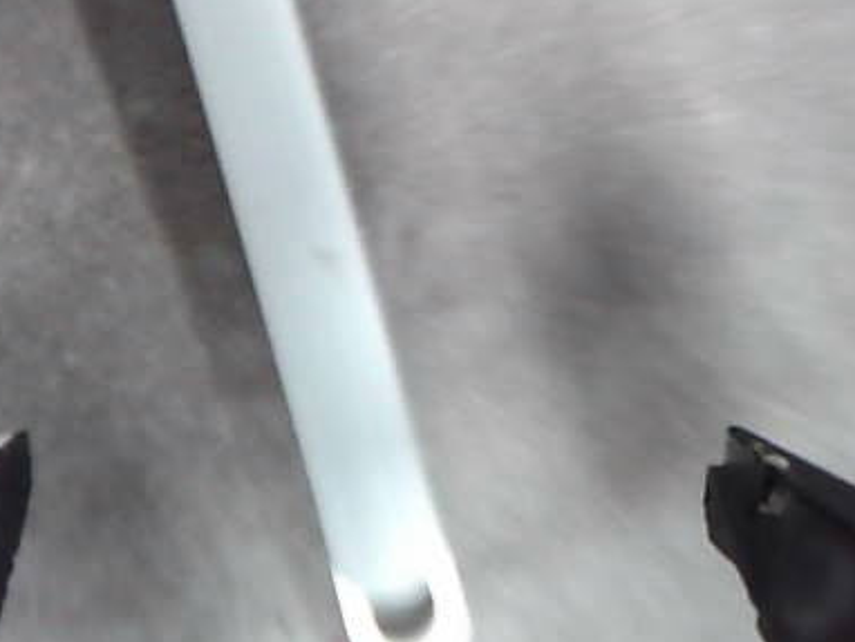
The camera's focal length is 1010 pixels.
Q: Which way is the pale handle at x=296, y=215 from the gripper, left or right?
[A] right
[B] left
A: B
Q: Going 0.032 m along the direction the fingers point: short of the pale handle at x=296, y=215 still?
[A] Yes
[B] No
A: A
